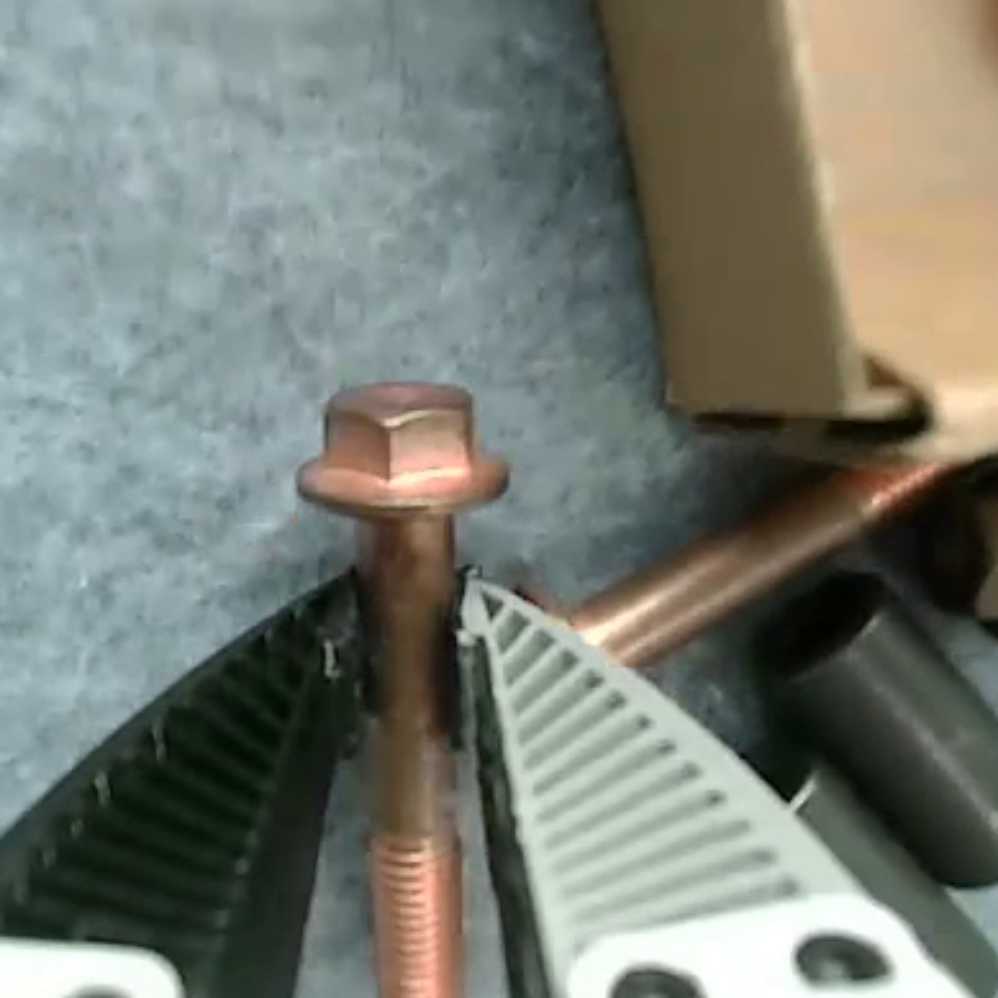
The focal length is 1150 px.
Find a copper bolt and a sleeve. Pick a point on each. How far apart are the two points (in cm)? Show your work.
Copper bolt: at (404, 455), depth ≈ 11.1 cm
Sleeve: at (917, 735), depth ≈ 12.8 cm
Difference in the image plane ≈ 6.4 cm
Depth difference = 12.8 - 11.1 = 1.7 cm
Straight-line distance = √(difference in the image plane² + depth difference²) = √(6.4² + 1.7²) = 6.6 cm
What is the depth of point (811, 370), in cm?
9.5
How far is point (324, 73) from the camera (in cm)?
13.4
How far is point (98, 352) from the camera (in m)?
0.133
